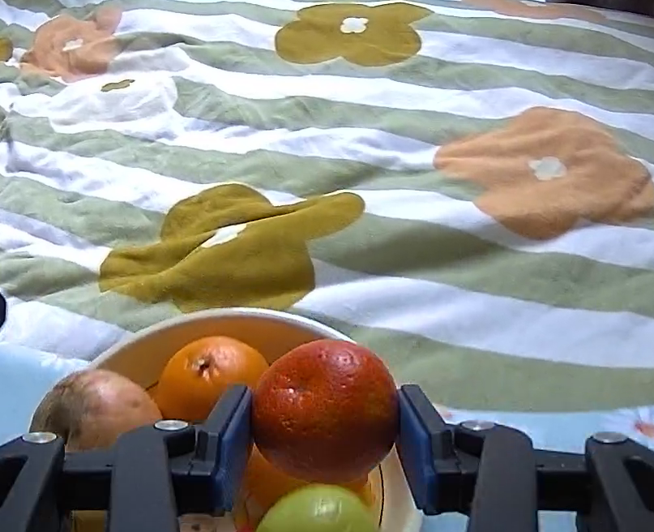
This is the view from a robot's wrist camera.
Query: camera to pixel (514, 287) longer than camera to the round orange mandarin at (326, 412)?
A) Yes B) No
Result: A) Yes
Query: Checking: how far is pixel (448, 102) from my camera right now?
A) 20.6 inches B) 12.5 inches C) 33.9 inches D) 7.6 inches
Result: C) 33.9 inches
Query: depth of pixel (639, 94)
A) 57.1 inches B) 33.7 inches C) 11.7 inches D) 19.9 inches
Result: B) 33.7 inches
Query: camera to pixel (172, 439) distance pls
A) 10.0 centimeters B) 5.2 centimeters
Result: A) 10.0 centimeters
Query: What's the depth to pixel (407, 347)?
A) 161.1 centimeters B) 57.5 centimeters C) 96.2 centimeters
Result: B) 57.5 centimeters
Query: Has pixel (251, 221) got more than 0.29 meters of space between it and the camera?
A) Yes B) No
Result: A) Yes
